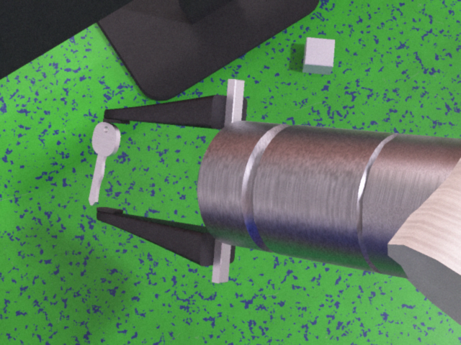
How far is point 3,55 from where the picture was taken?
87.8cm

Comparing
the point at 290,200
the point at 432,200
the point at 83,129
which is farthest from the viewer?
the point at 83,129

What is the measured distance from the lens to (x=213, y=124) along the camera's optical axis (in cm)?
54.0

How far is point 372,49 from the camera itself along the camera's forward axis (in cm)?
101.9

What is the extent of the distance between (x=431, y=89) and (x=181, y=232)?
0.53 m

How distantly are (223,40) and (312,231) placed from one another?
0.56 metres

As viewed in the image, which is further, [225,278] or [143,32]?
[143,32]

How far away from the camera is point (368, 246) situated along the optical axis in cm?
46.0

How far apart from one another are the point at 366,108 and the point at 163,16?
0.763 ft

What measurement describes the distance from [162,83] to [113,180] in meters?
0.11

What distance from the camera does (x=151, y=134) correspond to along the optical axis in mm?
1000

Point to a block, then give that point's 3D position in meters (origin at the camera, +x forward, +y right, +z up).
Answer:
[318,55], at (0.987, 0.090, 0.119)

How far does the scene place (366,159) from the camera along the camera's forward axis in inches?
18.20

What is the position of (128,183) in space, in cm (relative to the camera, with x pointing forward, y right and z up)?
(98.9, -10.4, -1.1)

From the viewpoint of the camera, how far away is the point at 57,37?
0.91 m

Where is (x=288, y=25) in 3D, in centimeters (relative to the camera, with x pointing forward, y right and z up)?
(101.6, 6.1, 15.5)

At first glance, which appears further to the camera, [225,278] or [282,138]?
[225,278]

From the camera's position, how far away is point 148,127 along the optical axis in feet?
3.29
